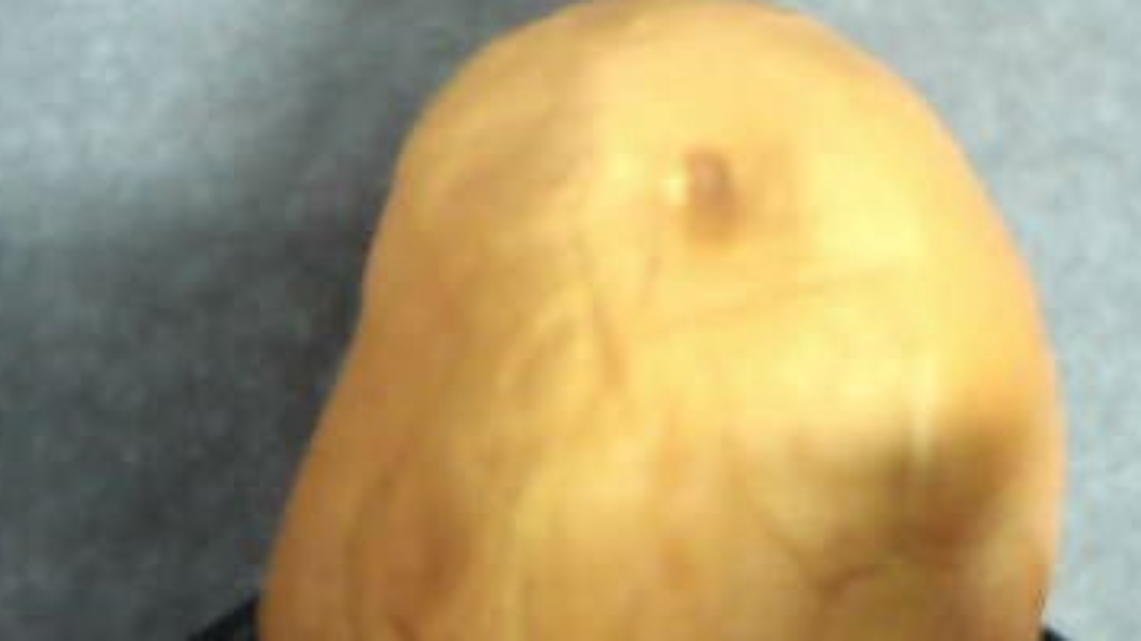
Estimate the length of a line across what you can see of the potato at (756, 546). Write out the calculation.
True size ~ 5.1 cm
Opposite edges: (277, 546), (1056, 546)
Size in the image = 1056 - 277 = 779 px
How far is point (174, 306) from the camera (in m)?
0.136
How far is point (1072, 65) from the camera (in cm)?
14.4
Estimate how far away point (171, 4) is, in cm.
13.1
